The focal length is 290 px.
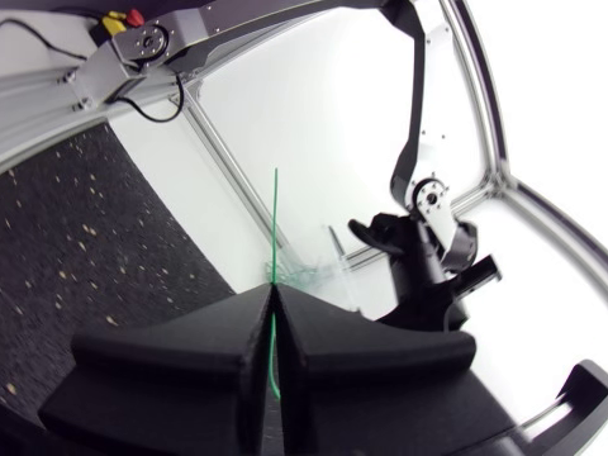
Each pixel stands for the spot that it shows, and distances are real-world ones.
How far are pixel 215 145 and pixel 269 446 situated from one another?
0.651 meters

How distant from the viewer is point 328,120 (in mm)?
710

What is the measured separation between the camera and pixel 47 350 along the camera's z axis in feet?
0.407

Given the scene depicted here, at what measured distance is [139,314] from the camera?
0.770ft

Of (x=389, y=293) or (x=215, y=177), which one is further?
(x=389, y=293)

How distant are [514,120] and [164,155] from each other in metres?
0.895

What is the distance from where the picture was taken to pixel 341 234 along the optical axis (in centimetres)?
90.3

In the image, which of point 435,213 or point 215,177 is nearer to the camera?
point 435,213

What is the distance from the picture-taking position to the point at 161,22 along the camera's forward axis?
0.701 feet

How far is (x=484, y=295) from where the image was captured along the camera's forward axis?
0.625 meters

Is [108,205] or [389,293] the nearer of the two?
[108,205]

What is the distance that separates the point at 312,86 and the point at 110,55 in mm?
526

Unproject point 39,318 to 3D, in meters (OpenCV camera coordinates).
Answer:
(-0.180, 0.067, 0.129)

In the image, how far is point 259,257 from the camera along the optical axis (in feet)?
2.242

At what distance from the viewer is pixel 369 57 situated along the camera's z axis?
24.77 inches

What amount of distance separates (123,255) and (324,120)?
23.68 inches

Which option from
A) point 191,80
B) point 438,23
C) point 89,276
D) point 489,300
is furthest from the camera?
point 489,300

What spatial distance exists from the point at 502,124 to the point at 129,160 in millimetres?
925

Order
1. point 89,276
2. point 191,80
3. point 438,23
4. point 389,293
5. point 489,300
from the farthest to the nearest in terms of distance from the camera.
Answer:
point 389,293
point 489,300
point 191,80
point 438,23
point 89,276

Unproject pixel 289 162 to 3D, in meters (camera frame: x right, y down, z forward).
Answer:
(-0.038, -0.175, 0.760)

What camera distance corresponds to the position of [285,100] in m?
0.669

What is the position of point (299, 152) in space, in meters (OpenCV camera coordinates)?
(-0.010, -0.200, 0.748)

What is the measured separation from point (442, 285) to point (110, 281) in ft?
1.003
